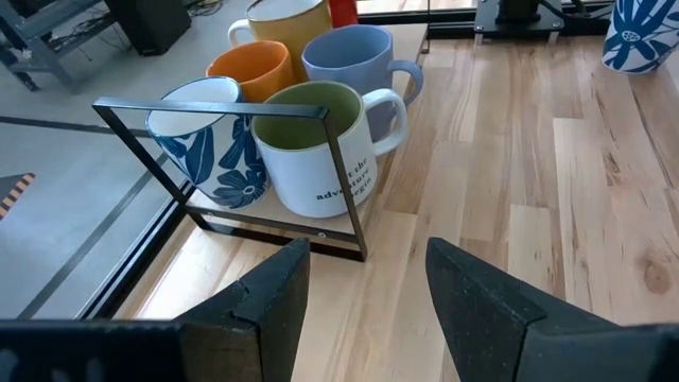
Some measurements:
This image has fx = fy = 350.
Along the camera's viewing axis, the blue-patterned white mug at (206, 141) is 27.3 cm out.
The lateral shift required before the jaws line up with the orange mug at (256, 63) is 10.5 cm to the left.
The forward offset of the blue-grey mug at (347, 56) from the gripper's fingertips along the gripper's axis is 29.5 cm.
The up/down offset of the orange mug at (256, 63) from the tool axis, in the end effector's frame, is 6.3 cm up.
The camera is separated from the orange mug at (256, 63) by 37.6 cm.
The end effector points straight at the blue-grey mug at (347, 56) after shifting 0.5 cm to the left and 6.8 cm up.
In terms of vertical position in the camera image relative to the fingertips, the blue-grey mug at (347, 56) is further up.
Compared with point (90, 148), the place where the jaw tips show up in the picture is lower.
